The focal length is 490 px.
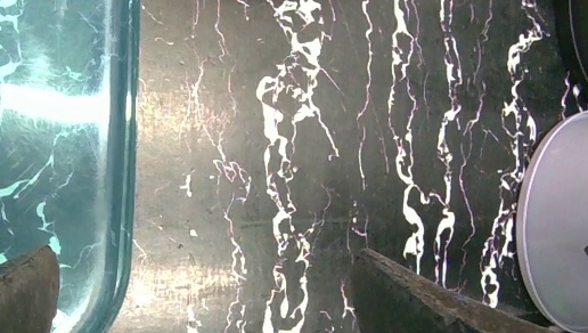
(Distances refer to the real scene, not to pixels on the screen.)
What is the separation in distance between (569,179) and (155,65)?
412mm

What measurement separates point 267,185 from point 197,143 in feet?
0.215

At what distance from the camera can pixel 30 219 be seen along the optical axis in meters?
0.288

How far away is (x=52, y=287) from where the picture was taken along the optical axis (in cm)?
13.6

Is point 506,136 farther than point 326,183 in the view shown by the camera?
Yes

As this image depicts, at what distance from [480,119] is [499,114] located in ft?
0.093

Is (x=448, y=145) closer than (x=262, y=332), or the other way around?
(x=262, y=332)

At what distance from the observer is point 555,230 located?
0.518 meters

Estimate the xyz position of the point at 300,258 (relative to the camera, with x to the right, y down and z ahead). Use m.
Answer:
(0.004, 0.074, 0.398)

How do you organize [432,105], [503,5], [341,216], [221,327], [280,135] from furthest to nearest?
1. [503,5]
2. [432,105]
3. [341,216]
4. [280,135]
5. [221,327]

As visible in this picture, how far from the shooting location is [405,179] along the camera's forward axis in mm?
461

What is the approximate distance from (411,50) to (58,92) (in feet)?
1.010

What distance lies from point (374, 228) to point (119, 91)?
0.800ft

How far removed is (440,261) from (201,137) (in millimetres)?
264

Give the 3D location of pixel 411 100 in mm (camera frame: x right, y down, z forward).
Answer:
(103, -57, 467)

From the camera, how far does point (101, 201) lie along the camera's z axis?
314mm

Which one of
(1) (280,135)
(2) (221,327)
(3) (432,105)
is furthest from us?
(3) (432,105)

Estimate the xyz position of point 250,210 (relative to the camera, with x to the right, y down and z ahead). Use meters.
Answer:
(-0.034, 0.034, 0.375)

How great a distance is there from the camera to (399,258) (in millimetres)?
456

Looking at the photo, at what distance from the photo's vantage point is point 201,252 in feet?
1.155

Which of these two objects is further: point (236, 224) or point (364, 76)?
point (364, 76)

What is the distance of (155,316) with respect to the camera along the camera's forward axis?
331 mm

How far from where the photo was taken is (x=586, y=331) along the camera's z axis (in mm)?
552
